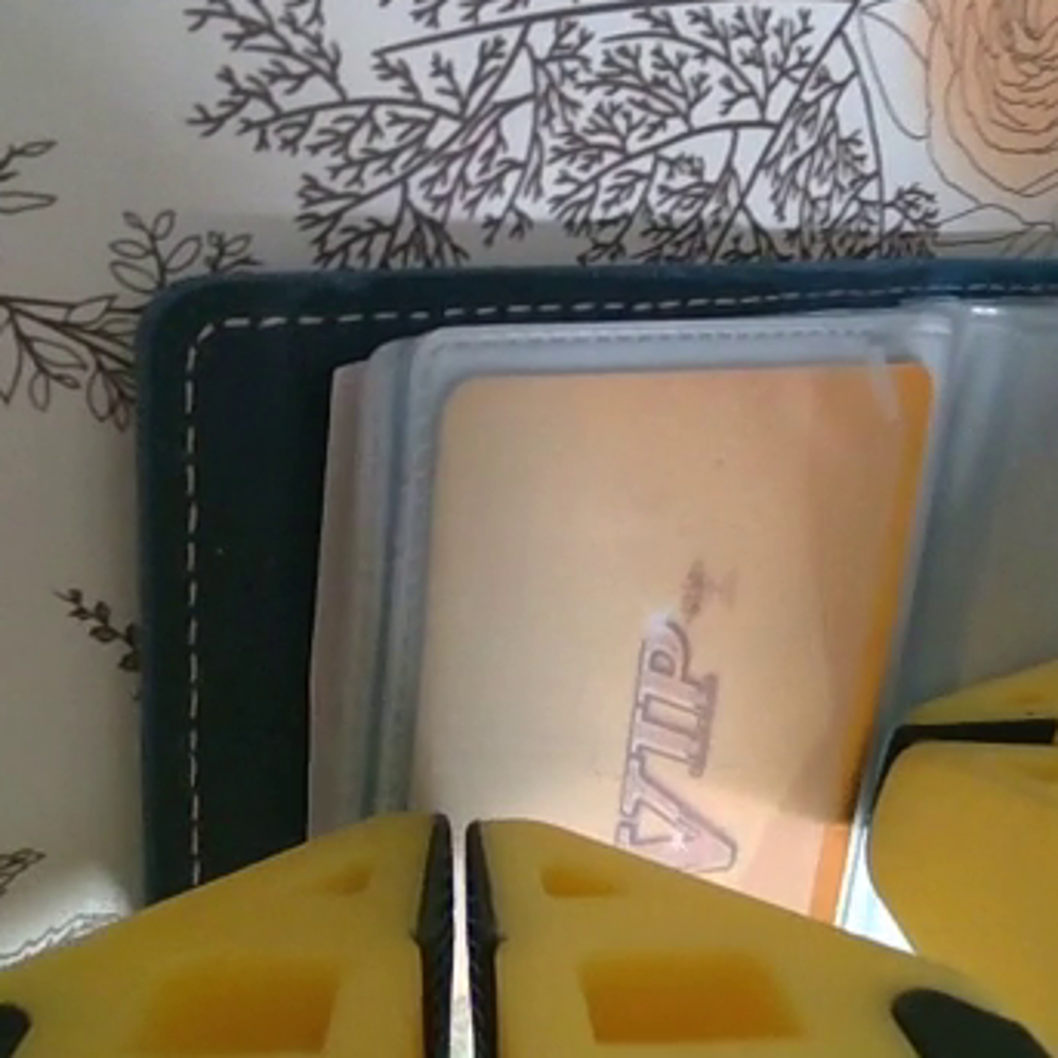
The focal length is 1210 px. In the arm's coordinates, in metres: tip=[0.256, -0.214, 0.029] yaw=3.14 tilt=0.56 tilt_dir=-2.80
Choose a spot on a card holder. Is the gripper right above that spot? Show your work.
Card holder: pixel (248, 350)
Where the gripper would land: (431, 839)
Offset right in the image ≈ -0.011 m
Offset up in the image ≈ 0.042 m
Image right, in the arm's axes = (cos(yaw), sin(yaw)) = (cos(3.14), sin(3.14)) = (-1.000, 0.002)
Image up, in the arm's axes = (-sin(yaw), cos(yaw)) = (-0.002, -1.000)
Move = offset right · image right + offset up · image up = -0.011 · (-1.000, 0.002) + 0.042 · (-0.002, -1.000) = (0.011, -0.042) m
Goal = tip + move = (0.256, -0.214) + (0.011, -0.042) = (0.267, -0.256) m
Length of the move = √(0.011² + (-0.042)²) = 0.043 m
Lined up (within 0.02 m)? 0.043 ≥ 0.02, so no
